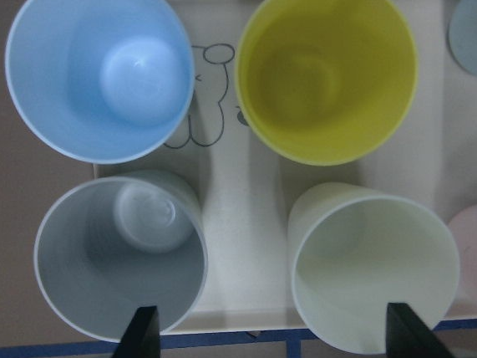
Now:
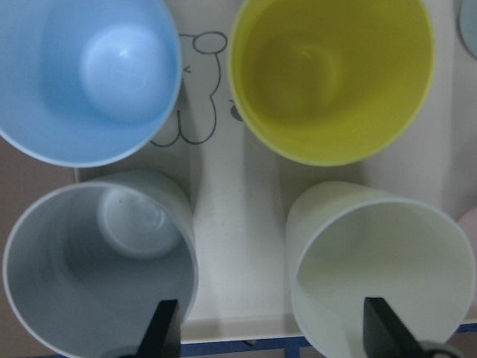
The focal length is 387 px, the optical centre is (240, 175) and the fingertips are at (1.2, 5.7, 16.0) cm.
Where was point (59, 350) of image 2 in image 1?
[84, 331]
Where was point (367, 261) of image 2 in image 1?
[364, 257]
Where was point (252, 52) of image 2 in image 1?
[257, 62]
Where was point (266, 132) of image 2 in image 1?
[269, 135]
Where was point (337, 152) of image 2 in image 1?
[333, 153]
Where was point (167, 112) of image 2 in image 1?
[180, 117]
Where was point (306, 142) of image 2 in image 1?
[305, 144]
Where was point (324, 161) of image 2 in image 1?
[322, 160]
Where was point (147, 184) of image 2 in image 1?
[159, 183]
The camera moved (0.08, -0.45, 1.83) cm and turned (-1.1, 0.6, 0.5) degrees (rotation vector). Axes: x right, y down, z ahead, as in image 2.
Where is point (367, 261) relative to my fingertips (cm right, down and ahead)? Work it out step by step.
Match in image 1: (364, 257)
Lens distortion: small
Corrected for the turn = (364, 257) rotated by (1.1, -0.6, -0.5) degrees = (360, 248)
Parallax in y = 248 - 261 = -13 px
Pixels from centre = 248 - 175 = 73 px
Depth = (focal length × move down - pixels from centre × move ahead) / parallax = (387 × (-0.45) - 73 × 1.83) / (-13) = (-174.15 - 133.59) / (-13) = -307.74 / (-13) = 23.7 cm
Right of the camera = (x - centre x) × depth / focal length = (367 - 240) × 23.7 / 387 = 7.8 cm
Down from the camera = (y - centre y) × depth / focal length = (261 - 175) × 23.7 / 387 = 5.3 cm
From the fingertips = (right, down, depth) - fingertips = (7.8, 5.3, 23.7) - (1.2, 5.7, 16.0) = (6.6, -0.4, 7.7) cm
If I closed now, would that point be between the fingertips? no
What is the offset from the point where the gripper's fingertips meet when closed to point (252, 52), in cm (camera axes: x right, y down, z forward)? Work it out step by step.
Match in image 1: (257, 62)
Lens distortion: small
Corrected for the turn = (257, 62) rotated by (1.1, -0.6, -0.5) degrees = (252, 54)
Parallax in y = 54 - 52 = 2 px, too small to triangulate
Depth by eye ≈ 20.4 cm
Right of the camera = (x - centre x) × depth / focal length = (252 - 240) × 20.4 / 387 = 0.6 cm
Down from the camera = (y - centre y) × depth / focal length = (52 - 175) × 20.4 / 387 = -6.5 cm
From the fingertips = (right, down, depth) - fingertips = (0.6, -6.5, 20.4) - (1.2, 5.7, 16.0) = (-0.6, -12.2, 4.4) cm
If I closed now, would that point be between the fingertips? no
